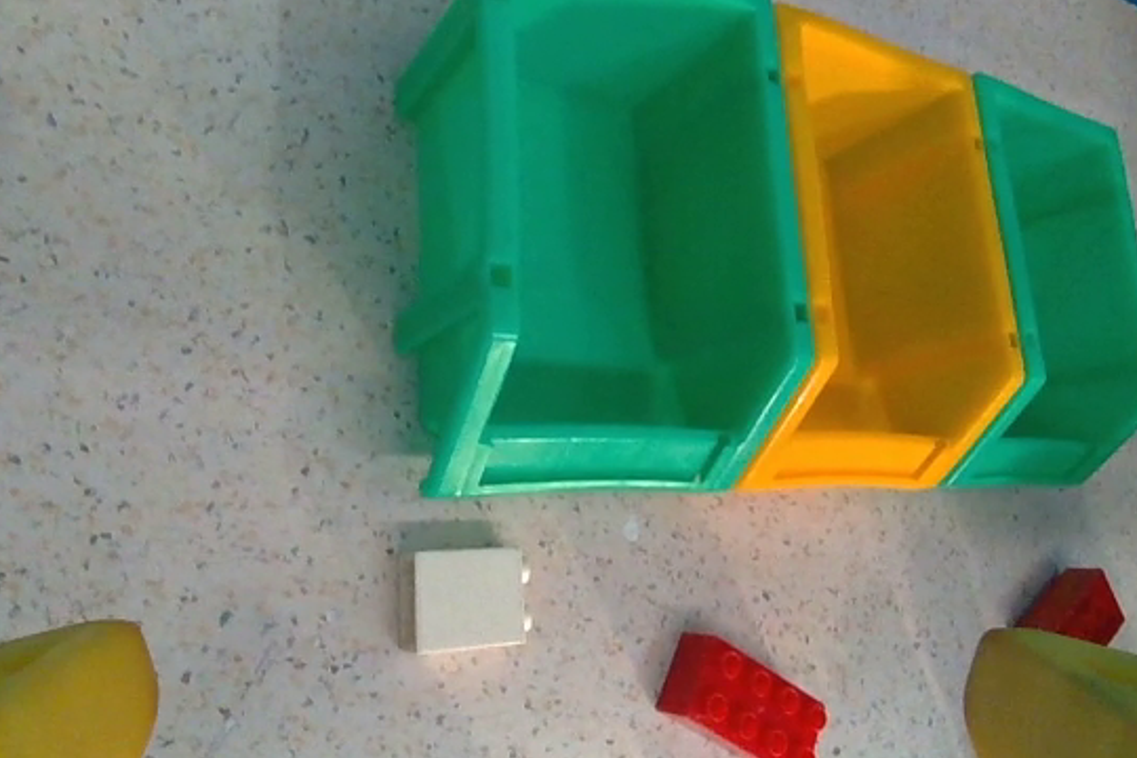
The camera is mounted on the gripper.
Suppose something hits the red six-stud brick seen at (744, 704) on the side opposite the small white brick seen at (468, 601). Does the red six-stud brick seen at (744, 704) move left or right in the image?
left

To drag the small white brick seen at (468, 601) away from the red six-stud brick seen at (744, 704), should I pull it leftward in the picture?
yes

